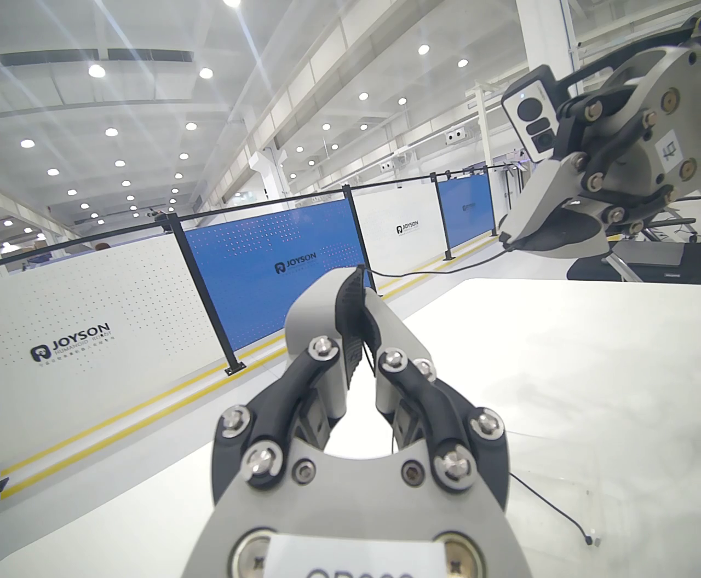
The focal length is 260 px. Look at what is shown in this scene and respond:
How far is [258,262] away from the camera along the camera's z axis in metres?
2.006

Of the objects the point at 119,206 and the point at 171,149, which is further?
the point at 119,206

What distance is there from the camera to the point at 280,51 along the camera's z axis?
3924 mm

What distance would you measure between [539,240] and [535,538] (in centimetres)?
21.2

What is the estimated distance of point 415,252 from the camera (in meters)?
3.089

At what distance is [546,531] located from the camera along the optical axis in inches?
6.83

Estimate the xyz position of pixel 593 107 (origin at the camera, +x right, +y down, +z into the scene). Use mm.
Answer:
(115, -88, 115)

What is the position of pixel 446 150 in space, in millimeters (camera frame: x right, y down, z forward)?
(1746, -2694, 5001)

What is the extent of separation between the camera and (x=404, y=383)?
0.082 metres

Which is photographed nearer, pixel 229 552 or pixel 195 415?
pixel 229 552

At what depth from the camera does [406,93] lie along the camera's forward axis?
16.240 feet

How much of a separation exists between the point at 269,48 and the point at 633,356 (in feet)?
17.737

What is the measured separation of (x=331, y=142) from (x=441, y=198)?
3.520m

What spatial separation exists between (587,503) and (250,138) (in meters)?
6.542

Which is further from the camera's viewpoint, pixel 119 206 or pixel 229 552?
pixel 119 206

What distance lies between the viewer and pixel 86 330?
1.438 metres

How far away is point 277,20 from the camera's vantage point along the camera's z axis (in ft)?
11.261
